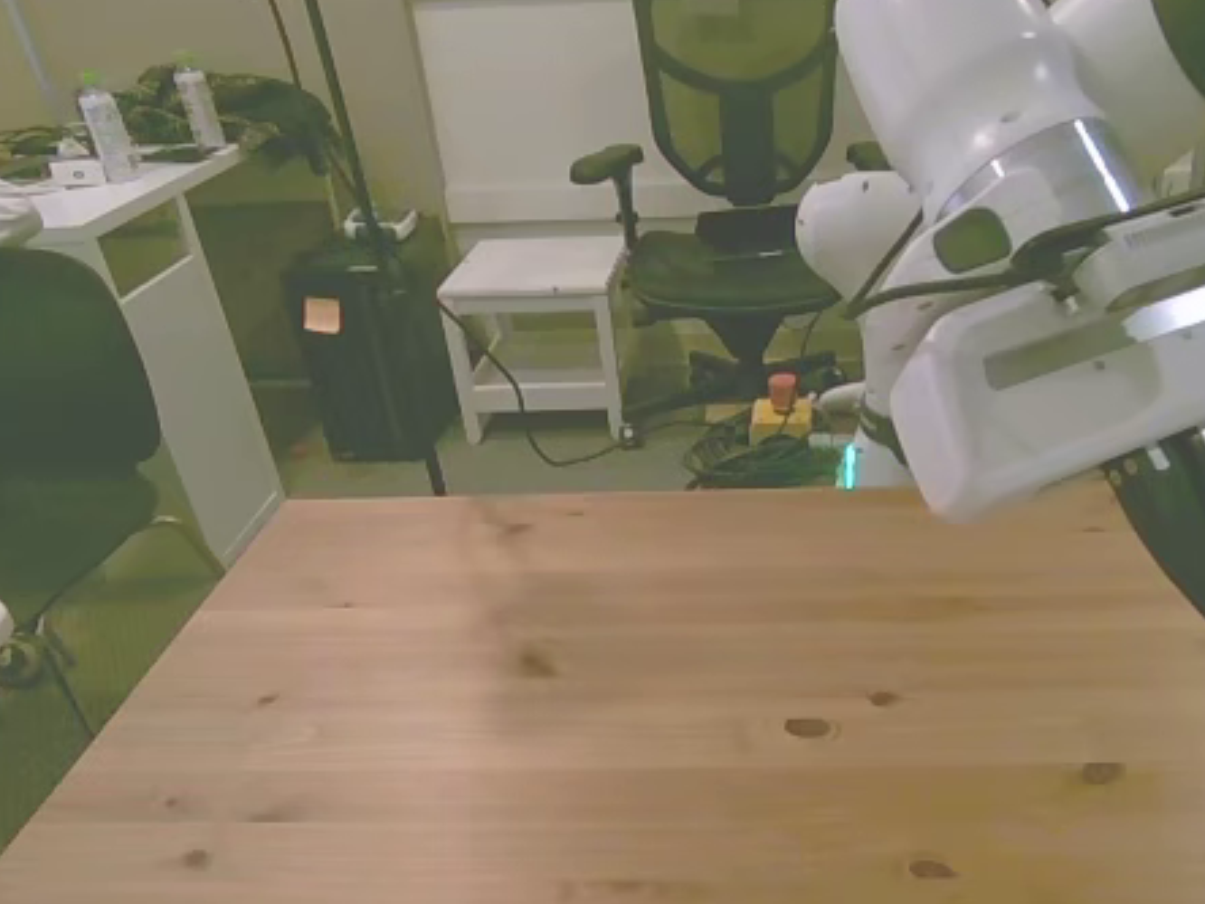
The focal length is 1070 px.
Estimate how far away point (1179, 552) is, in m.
0.425
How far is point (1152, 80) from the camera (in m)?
0.469
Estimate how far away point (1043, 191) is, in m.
0.415
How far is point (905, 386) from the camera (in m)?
0.420
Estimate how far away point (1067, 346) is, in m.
0.425
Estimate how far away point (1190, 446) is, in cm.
42.8
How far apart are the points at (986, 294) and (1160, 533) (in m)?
0.118
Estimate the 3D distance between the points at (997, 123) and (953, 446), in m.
0.138
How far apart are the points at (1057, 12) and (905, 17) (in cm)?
9.7
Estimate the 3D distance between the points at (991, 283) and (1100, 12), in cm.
15.9
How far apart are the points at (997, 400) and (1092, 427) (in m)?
0.039
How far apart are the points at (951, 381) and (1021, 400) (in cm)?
3.1
